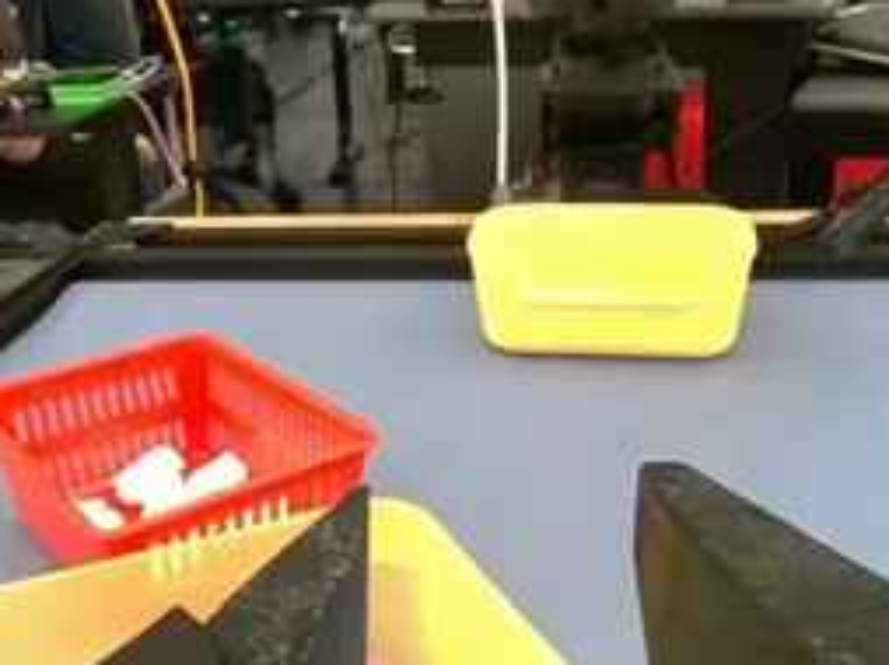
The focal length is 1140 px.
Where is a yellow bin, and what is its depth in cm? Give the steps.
Position in the image: (610, 278)
Edges: (474, 280), (747, 280)
Apparent span = 747 - 474 = 273 px
True span: about 14.3 cm
Distance from the camera = focal length * true span / apparent span = 1140 * 14.3 / 273 = 59.7 cm
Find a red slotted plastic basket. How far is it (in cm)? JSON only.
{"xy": [180, 390], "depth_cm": 52.6}
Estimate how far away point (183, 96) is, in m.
2.551
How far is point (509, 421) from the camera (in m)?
0.549
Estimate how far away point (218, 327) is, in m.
0.695
